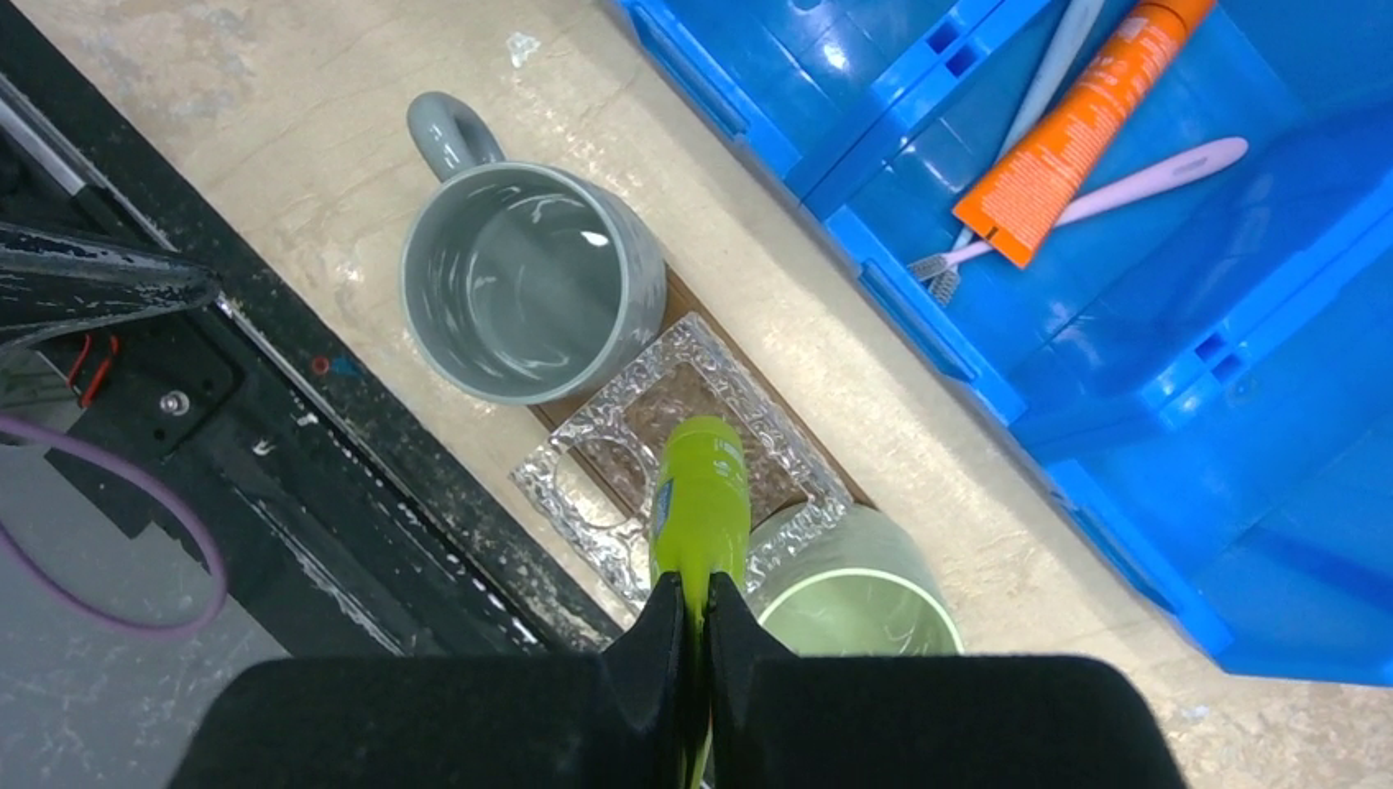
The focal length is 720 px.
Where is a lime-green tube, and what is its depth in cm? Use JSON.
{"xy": [698, 535], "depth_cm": 15.8}
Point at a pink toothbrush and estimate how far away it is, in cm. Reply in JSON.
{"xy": [1191, 165], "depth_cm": 35.2}
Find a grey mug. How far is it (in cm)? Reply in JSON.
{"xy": [534, 272], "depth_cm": 34.4}
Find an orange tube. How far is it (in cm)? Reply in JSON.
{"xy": [1012, 206], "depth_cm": 34.8}
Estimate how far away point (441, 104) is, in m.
0.27
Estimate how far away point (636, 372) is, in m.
0.28
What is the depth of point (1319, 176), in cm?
29.5
